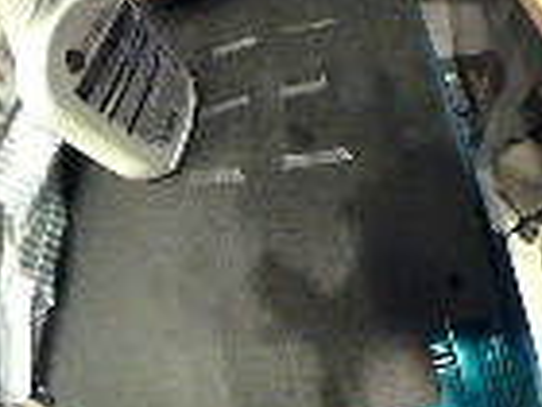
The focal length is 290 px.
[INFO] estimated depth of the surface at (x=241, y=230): 21.1 cm
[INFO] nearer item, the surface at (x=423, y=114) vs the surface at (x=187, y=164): The surface at (x=423, y=114)
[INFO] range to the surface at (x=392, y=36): 21.1 cm
